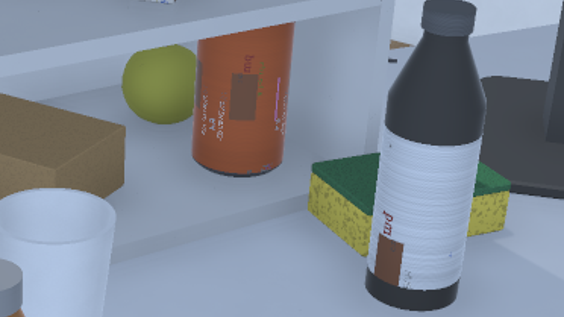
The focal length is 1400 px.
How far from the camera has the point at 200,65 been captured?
964mm

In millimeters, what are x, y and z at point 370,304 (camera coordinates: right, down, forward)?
(54, 89, 861)

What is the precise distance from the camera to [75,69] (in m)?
1.094

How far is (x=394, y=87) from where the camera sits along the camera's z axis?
0.824 metres

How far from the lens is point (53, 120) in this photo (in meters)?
0.936

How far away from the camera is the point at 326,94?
100.8 centimetres

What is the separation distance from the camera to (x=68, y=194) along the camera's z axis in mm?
751

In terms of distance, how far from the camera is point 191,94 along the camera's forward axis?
3.391 ft

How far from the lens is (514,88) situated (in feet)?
3.910

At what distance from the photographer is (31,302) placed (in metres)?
0.712
